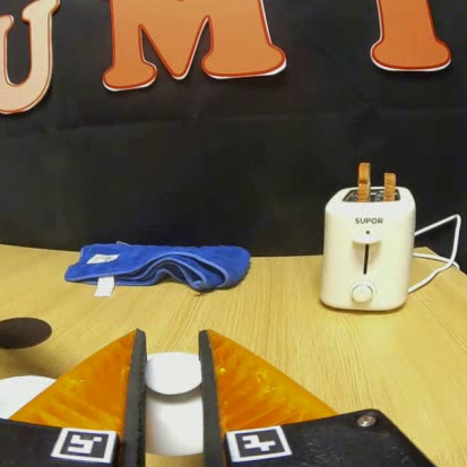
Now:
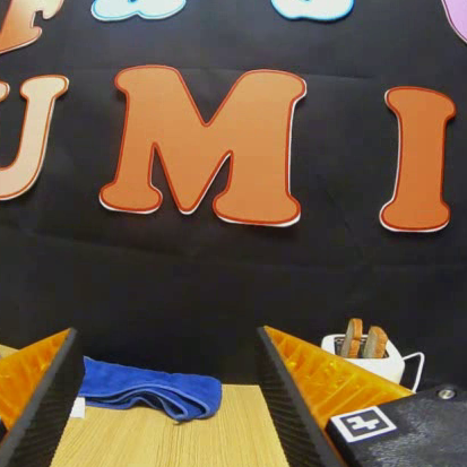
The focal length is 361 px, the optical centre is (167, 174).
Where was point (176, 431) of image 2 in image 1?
[198, 301]
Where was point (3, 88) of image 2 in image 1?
[8, 20]
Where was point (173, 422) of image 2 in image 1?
[195, 293]
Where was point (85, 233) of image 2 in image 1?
[99, 119]
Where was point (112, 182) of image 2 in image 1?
[111, 67]
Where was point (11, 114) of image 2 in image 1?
[19, 38]
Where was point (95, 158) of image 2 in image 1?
[94, 53]
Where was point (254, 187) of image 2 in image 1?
[236, 42]
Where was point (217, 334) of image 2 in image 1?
[236, 196]
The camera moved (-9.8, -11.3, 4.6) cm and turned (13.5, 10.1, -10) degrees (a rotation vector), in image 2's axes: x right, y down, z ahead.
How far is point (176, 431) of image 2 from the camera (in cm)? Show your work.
Match in image 1: (198, 301)
Lens distortion: too large to triangulate
Estimated depth ≈ 39.7 cm
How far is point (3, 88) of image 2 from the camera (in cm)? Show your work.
Match in image 1: (8, 20)
Lens distortion: too large to triangulate
Estimated depth ≈ 73.3 cm
